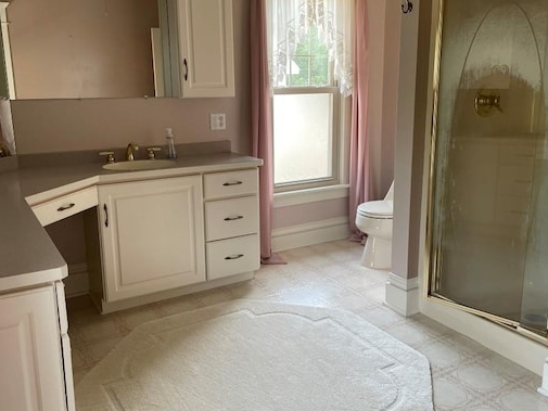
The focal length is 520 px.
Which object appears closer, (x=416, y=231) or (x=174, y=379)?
(x=174, y=379)

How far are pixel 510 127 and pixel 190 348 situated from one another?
1.88m

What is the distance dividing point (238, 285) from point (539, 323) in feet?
5.76

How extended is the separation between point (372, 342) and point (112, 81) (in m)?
2.11

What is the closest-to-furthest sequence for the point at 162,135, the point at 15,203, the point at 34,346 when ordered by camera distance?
the point at 34,346 < the point at 15,203 < the point at 162,135

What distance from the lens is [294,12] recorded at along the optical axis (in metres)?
3.64

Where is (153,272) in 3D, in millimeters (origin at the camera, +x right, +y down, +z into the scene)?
(-687, 383, 2982)

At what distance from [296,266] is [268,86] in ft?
4.20

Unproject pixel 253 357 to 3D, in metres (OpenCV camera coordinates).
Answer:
(-0.10, 0.72, 2.46)

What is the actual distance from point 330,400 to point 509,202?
1.29 meters

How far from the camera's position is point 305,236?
13.6 ft

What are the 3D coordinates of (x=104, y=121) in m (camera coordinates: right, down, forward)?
(-1.03, -0.51, 3.18)

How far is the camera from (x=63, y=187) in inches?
95.2

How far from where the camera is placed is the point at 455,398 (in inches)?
83.8

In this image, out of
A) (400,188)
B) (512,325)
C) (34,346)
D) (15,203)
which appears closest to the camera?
(34,346)

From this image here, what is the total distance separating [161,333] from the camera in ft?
8.88

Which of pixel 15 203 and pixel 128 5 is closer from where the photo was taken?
pixel 15 203

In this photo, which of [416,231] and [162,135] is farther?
[162,135]

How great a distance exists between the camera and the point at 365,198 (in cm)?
419

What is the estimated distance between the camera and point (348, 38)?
3.88m

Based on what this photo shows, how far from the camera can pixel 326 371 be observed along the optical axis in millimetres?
2337

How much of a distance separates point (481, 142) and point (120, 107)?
82.9 inches

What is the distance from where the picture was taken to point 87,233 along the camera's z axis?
3106 mm
